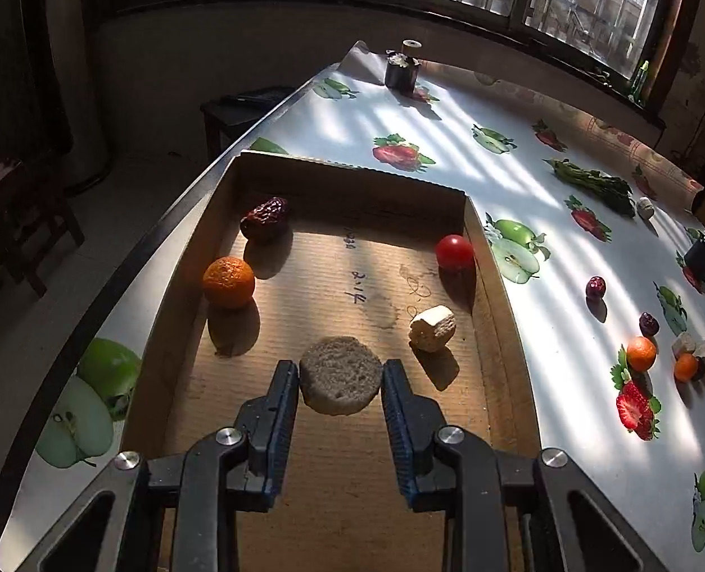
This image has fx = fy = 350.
Prompt: depth of the cherry tomato near x=454, y=252
Response: Approx. 0.254 meters.

Prompt: At what distance from the camera does the mandarin near x=229, y=282 appear?
Response: Approx. 0.196 meters.

Prompt: Do you think the cardboard box near x=497, y=288 or the round grey-brown chunk near x=340, y=375 is closer to the camera?
Response: The round grey-brown chunk.

Prompt: depth from camera for the pale chunk near x=431, y=328
Response: Approx. 0.205 meters.

Prompt: Compare the depth of point x=633, y=277 and the red date near x=265, y=218; which is closer to the camera?
Response: The red date near x=265, y=218.

Prompt: How far is point x=565, y=294 from where the picture was taken?
Response: Approx. 0.280 meters.

Prompt: Could you estimate how far point x=583, y=444 is from the camera?
Response: Approx. 0.190 meters.

